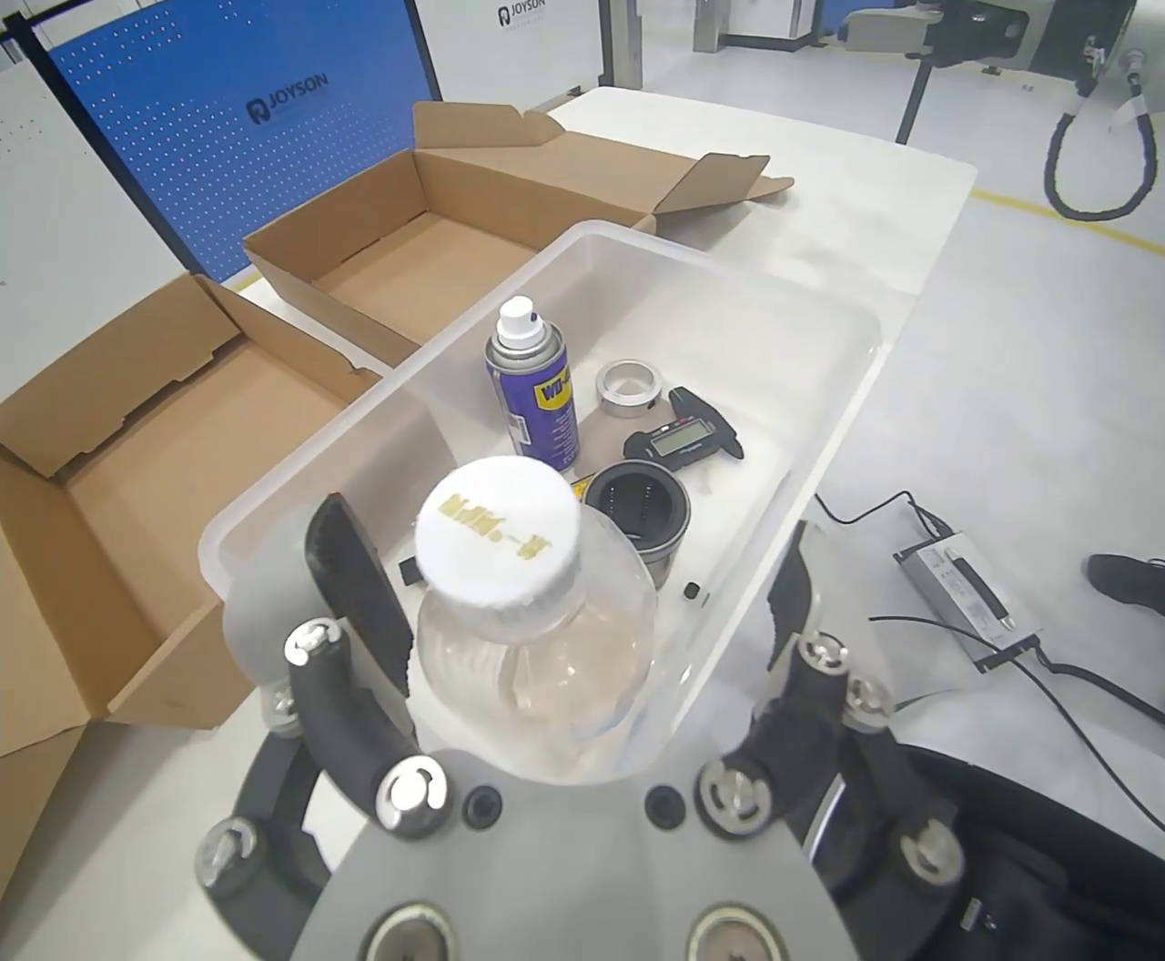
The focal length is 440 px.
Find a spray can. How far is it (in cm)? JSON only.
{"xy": [528, 365], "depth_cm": 22.2}
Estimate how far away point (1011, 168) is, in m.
1.978
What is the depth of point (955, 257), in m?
1.593
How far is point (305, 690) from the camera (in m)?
0.074
